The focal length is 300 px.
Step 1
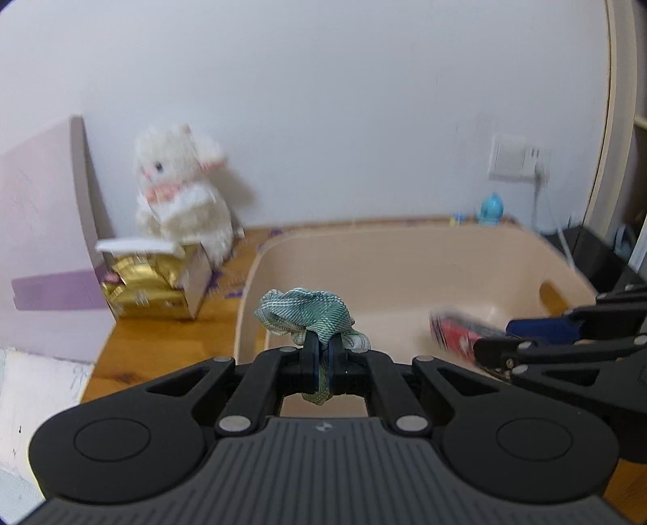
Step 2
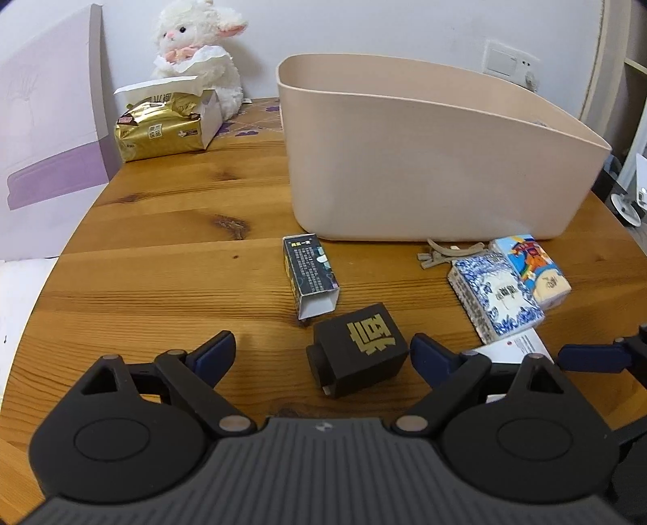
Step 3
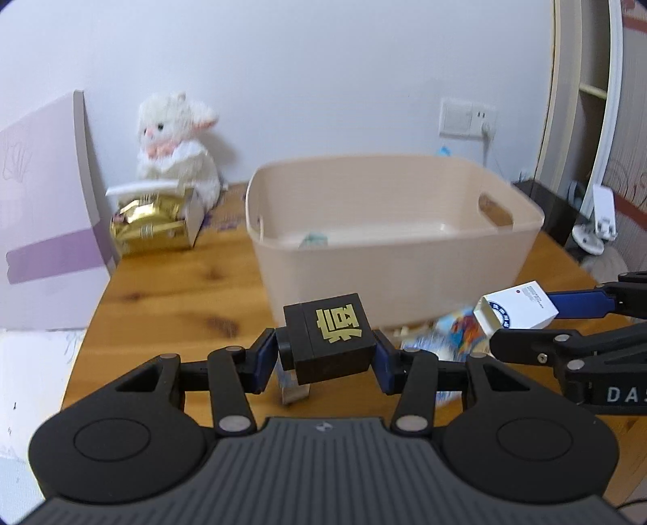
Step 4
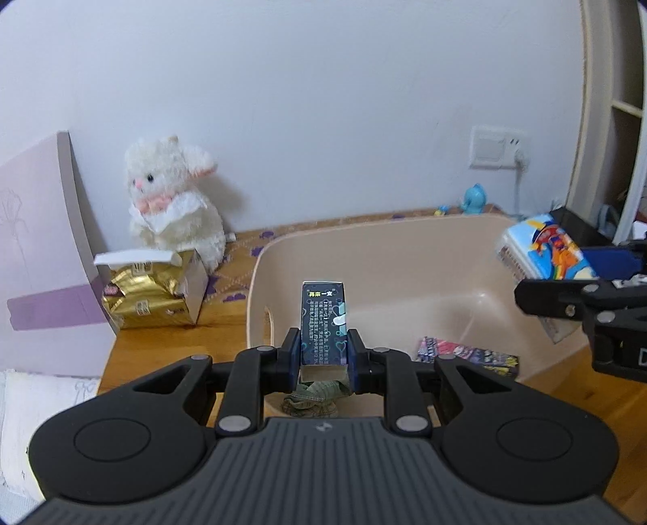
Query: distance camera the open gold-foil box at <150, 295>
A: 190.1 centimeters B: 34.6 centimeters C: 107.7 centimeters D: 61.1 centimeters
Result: B
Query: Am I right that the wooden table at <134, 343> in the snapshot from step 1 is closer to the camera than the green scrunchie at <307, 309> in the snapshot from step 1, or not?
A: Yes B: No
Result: B
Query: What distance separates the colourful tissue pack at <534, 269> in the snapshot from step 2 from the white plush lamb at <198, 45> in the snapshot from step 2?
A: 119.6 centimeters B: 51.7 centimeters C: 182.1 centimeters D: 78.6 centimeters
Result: B
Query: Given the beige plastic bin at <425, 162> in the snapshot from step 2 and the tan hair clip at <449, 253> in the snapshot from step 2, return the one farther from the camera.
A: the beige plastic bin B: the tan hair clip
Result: B
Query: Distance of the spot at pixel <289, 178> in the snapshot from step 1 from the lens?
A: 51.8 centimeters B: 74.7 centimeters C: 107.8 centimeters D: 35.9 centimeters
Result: A
